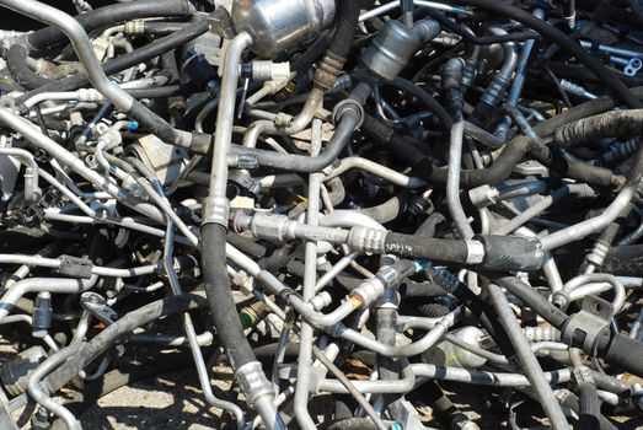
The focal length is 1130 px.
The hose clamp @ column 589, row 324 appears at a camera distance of 107.3cm.
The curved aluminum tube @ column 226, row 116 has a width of 1.7cm.
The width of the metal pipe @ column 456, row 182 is 1.3cm.
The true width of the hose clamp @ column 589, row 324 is 3.9cm.
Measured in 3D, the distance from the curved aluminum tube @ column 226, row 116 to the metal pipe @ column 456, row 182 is 26.3cm.
